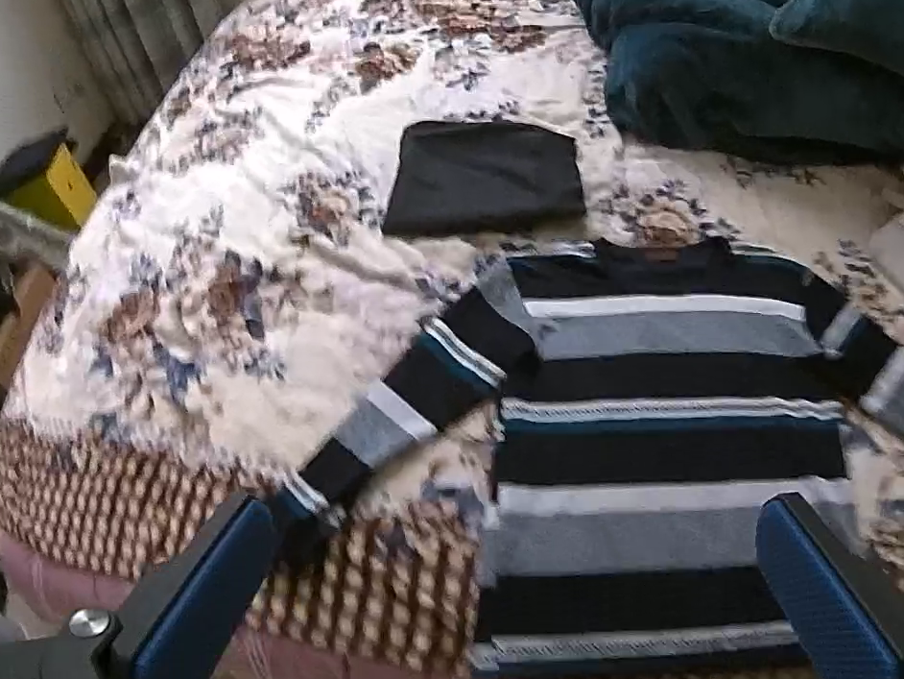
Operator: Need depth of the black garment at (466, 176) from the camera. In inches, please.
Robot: 22.4 in
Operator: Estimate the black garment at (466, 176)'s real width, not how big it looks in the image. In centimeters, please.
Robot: 18.2 cm
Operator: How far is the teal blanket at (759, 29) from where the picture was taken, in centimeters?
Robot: 47.8 cm
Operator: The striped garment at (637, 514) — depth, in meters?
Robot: 0.394 m
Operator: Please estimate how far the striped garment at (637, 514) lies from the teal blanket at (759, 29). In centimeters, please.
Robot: 45.4 cm
